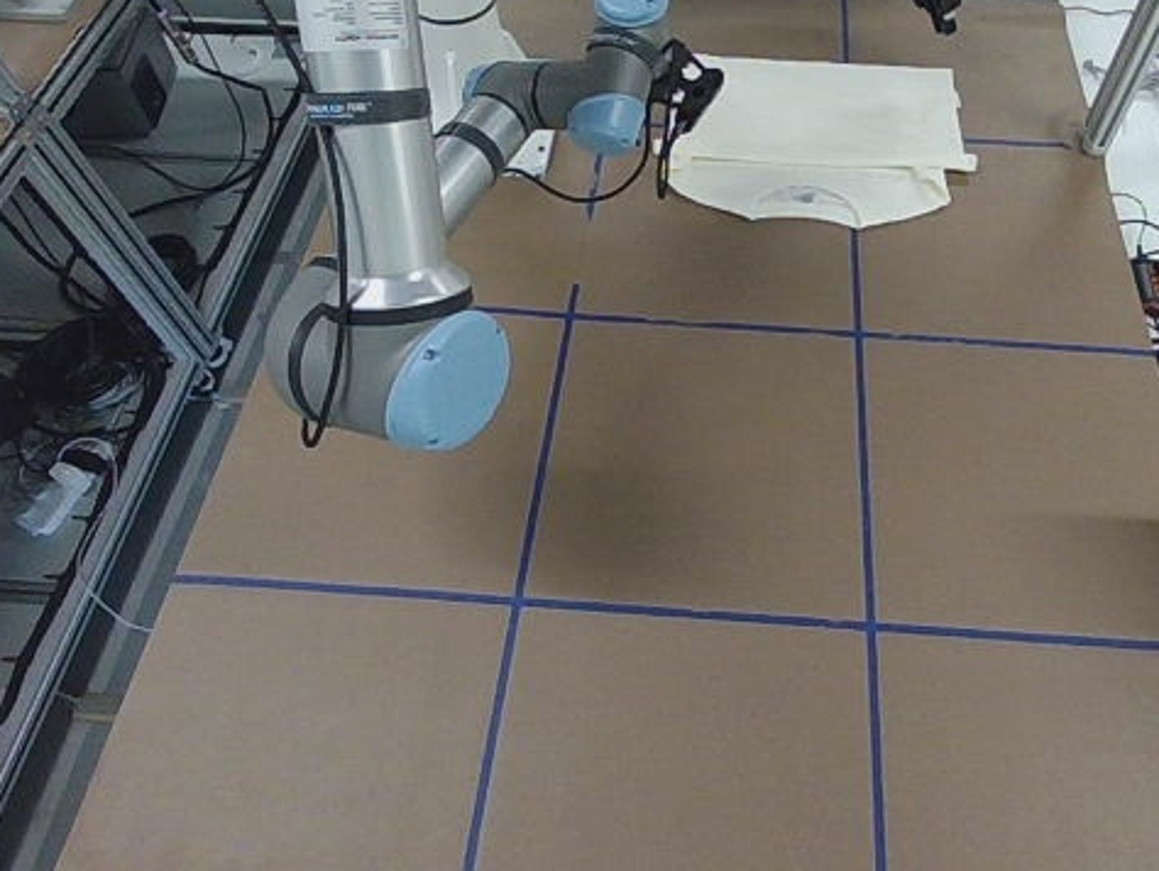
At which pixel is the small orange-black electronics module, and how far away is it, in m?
(1155, 280), 1.384 m
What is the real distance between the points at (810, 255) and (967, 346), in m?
0.256
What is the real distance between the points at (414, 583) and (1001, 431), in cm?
74.0
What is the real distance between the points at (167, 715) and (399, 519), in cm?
30.2
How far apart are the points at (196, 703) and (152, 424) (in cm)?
121.4
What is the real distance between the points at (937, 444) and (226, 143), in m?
2.184
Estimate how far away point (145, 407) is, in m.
1.996
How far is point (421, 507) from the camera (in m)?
1.089
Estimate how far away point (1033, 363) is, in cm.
121.3
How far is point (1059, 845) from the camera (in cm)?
88.3
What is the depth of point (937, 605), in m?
1.024
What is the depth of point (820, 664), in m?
0.983
